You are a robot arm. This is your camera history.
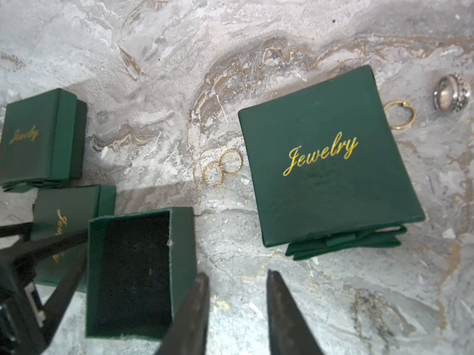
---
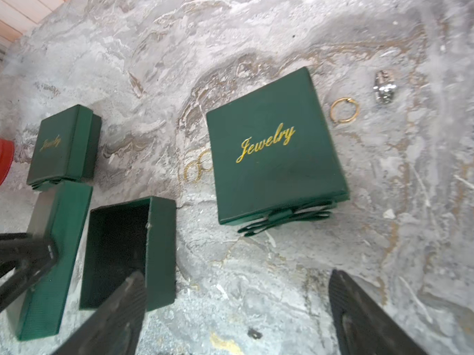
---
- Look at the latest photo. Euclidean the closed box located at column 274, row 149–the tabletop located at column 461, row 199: 11 cm
